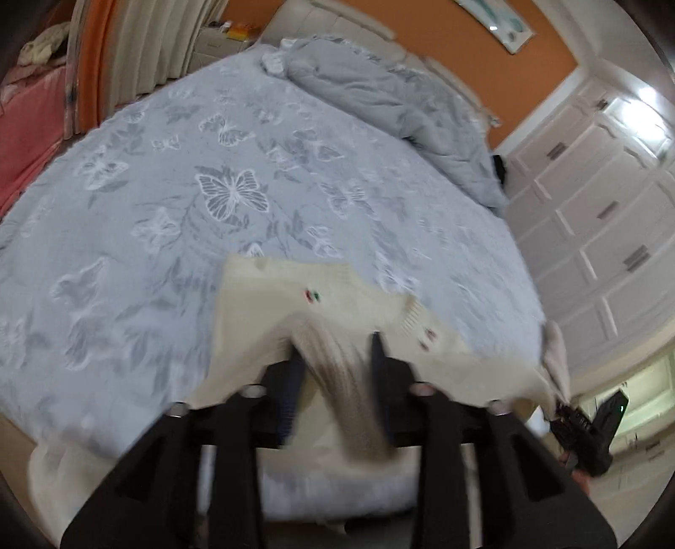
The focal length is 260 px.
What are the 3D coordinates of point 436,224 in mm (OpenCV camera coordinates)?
(290, -148, 711)

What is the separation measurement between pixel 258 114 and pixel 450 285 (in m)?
0.65

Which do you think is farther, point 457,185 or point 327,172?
point 457,185

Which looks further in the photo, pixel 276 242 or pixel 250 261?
pixel 276 242

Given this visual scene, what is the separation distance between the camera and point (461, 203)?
97.9 centimetres

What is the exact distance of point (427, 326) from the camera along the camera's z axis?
439mm

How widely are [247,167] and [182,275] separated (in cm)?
25.6

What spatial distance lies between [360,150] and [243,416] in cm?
78.2

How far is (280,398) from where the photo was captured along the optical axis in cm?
7.6

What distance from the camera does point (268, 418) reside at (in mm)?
70

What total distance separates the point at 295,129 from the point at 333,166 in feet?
0.51

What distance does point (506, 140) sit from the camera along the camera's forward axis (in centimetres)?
191.3

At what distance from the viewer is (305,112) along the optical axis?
694mm

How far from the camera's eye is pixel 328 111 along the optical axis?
78.9 cm

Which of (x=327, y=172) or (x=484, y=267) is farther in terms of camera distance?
(x=484, y=267)

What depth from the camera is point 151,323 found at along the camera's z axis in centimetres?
23.1

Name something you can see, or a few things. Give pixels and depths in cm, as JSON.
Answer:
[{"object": "small cream garment", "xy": [295, 304], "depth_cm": 32.6}, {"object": "rumpled grey duvet", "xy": [380, 97], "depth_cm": 95.7}, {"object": "bed", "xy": [211, 190], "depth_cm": 36.3}]

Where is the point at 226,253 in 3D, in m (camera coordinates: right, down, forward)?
(-0.148, -0.029, 0.327)
